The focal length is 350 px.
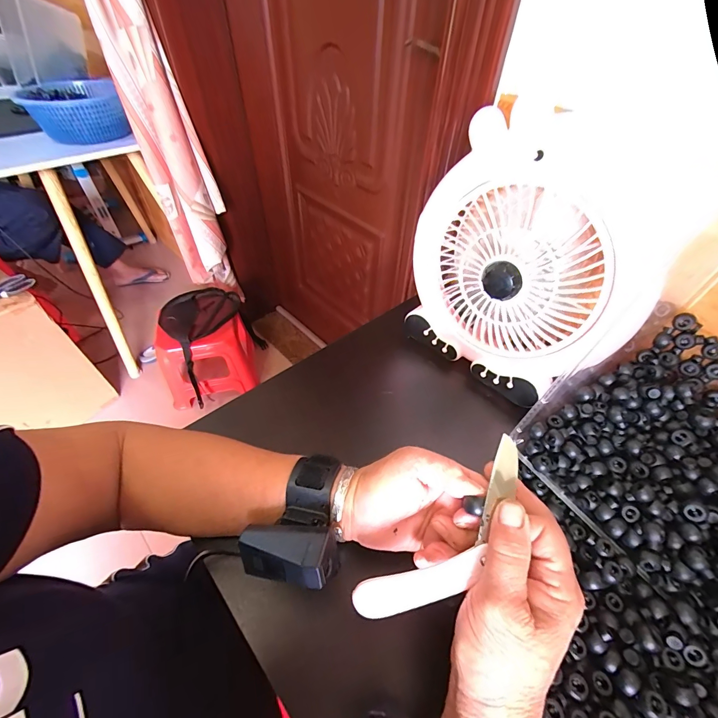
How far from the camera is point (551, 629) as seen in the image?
178 millimetres

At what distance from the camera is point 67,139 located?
3.626 feet

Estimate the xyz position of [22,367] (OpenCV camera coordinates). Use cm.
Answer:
(-99.2, 2.8, 104.1)

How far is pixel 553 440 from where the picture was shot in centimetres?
34.7

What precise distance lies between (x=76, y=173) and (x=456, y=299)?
2.293 m

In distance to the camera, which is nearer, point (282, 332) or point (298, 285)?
point (298, 285)

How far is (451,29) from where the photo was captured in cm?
39.6

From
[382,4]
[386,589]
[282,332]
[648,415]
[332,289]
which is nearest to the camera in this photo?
[386,589]

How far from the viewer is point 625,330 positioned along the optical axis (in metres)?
0.323

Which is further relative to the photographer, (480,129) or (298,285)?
(298,285)

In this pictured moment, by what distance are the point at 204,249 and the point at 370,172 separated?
666mm

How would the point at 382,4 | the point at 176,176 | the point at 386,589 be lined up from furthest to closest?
the point at 176,176
the point at 382,4
the point at 386,589

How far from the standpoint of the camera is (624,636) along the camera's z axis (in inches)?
10.06

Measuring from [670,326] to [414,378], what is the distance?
0.984 feet

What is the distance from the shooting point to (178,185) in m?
1.093

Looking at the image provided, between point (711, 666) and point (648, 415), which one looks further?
point (648, 415)

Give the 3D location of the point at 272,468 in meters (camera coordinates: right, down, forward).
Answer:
(-0.069, 0.088, 0.273)

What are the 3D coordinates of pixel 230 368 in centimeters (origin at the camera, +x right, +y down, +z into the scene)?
(-46.0, 3.7, 124.4)

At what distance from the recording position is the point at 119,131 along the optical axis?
1095 millimetres

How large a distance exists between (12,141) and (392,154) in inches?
45.48

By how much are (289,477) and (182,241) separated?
1.217 metres

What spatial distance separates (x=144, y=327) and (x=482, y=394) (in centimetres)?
193.0

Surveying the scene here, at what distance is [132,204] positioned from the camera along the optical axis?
7.437 feet
